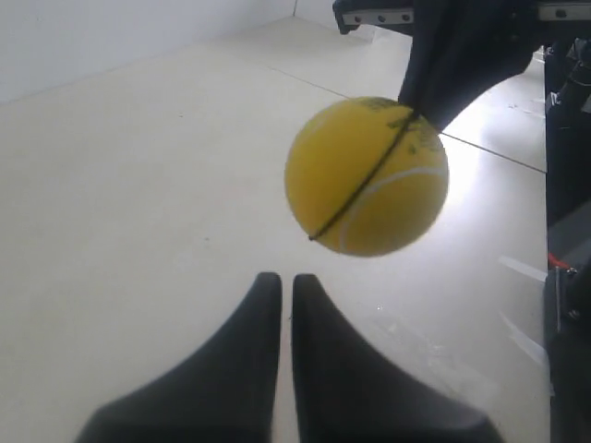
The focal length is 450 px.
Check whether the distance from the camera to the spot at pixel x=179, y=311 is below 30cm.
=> no
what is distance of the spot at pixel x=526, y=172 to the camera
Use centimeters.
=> 75.3cm
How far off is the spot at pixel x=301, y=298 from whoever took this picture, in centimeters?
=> 10.0cm
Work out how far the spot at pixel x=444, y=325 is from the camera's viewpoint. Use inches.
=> 17.6in
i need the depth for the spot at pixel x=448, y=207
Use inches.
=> 24.6in
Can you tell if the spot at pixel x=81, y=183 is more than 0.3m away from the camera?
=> yes
